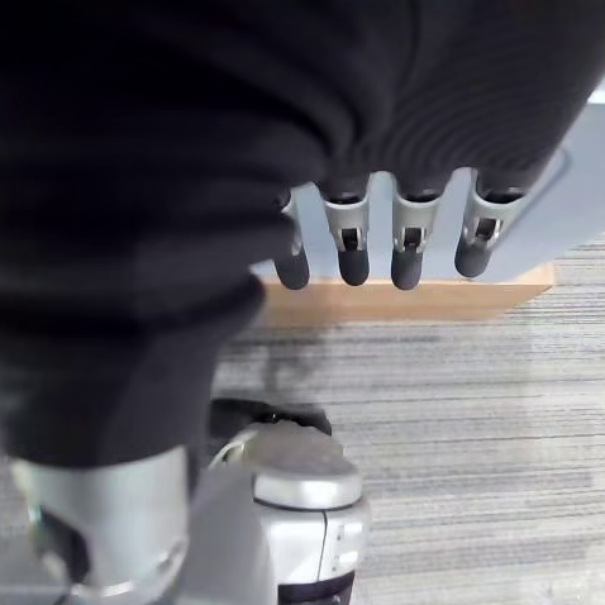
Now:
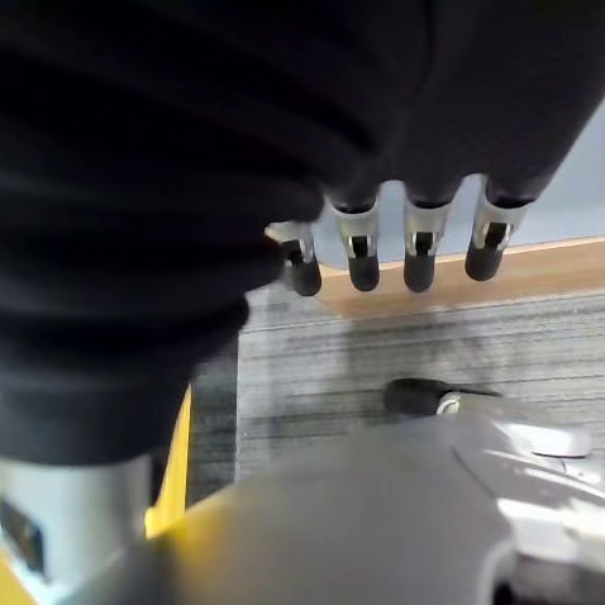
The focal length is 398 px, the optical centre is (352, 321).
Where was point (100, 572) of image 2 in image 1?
out of view
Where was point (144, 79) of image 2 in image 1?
on the gripper
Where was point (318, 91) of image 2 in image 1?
on the gripper
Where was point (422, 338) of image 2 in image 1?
[253, 354]
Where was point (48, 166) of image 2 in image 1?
on the gripper
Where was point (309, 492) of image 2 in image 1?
out of view
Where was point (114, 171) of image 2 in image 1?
on the gripper
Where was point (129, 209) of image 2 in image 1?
on the gripper
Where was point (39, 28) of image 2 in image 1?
on the gripper
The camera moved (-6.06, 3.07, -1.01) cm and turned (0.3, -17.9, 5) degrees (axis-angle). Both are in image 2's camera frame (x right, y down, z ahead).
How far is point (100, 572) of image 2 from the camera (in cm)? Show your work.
Match in image 1: out of view, so can't triangulate
Estimated depth ~ 7.5 cm
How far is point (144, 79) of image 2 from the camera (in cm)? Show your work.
Match in image 1: it moves with the camera, so can't triangulate
Estimated depth ~ 4.7 cm
